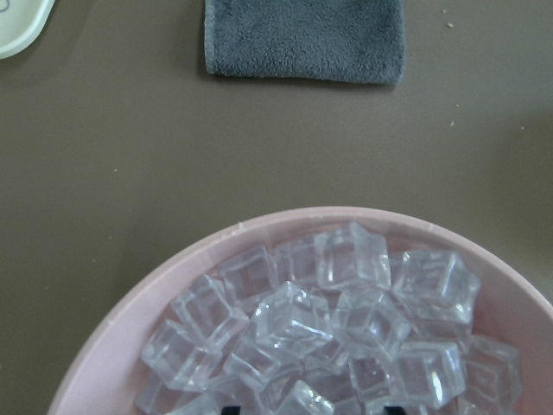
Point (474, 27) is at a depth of 26.7 centimeters.
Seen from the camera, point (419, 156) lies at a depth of 25.1 centimeters.
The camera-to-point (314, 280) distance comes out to 15.8 centimeters.
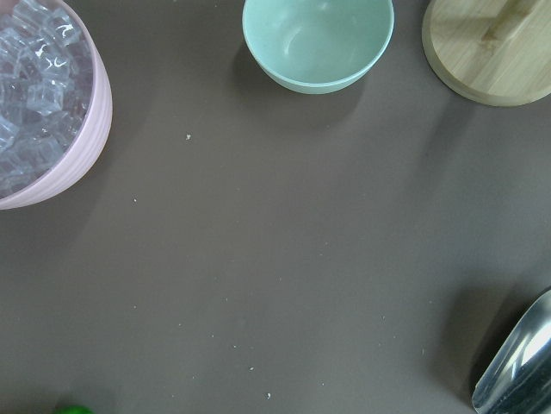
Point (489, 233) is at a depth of 36.5 centimeters.
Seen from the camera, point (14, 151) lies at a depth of 35.0 centimeters.
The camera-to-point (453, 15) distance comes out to 39.5 centimeters.
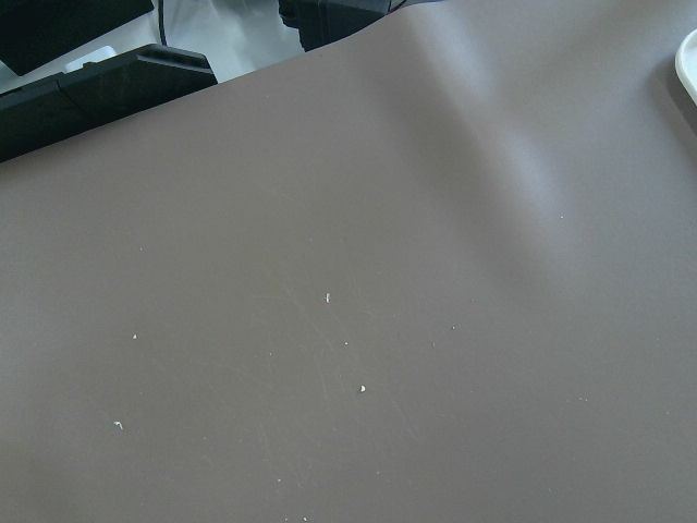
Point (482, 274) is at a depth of 38.5 centimeters.
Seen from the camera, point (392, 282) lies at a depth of 38.5 centimeters.
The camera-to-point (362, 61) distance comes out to 42.7 centimeters.
